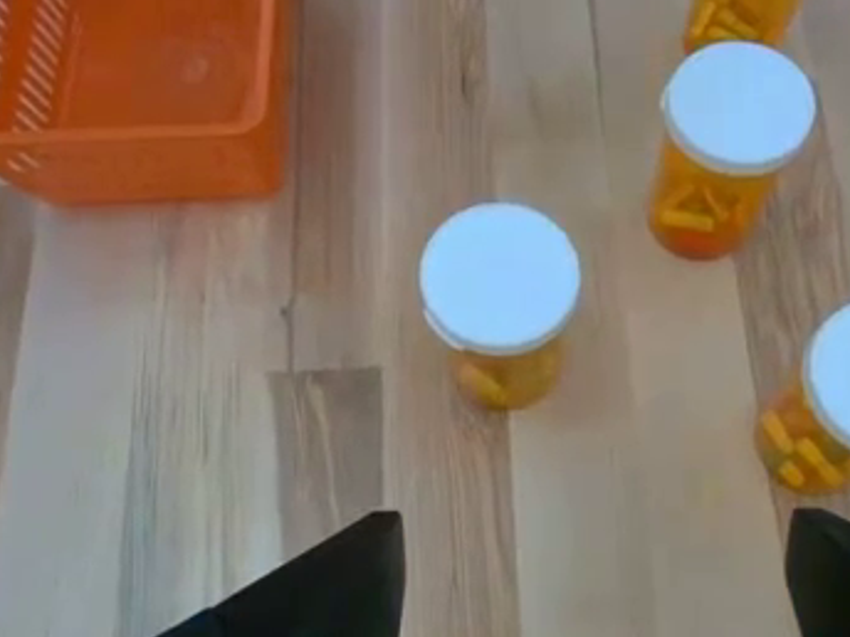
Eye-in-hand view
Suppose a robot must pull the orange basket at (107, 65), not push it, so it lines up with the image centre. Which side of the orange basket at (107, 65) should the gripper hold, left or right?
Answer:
Right
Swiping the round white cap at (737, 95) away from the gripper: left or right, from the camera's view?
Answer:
Right
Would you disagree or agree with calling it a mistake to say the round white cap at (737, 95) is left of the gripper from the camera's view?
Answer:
Agree
